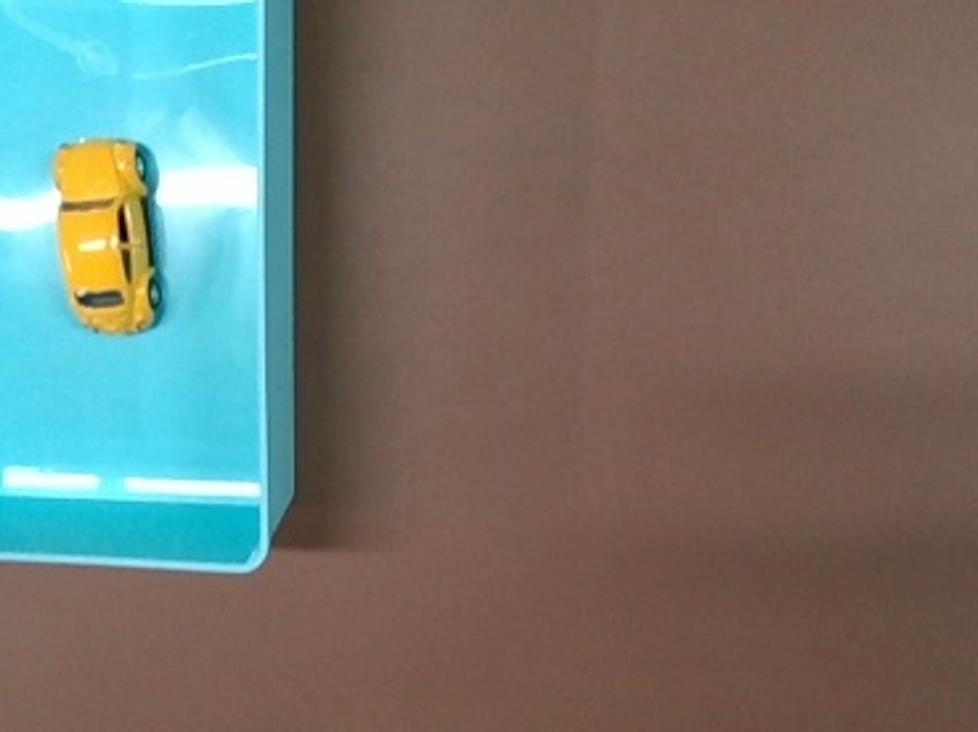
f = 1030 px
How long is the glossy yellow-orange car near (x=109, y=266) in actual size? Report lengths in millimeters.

roughly 101 mm

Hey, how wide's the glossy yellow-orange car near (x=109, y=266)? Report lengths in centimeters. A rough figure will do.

roughly 5 cm

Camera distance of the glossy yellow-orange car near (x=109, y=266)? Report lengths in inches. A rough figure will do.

roughly 21 in

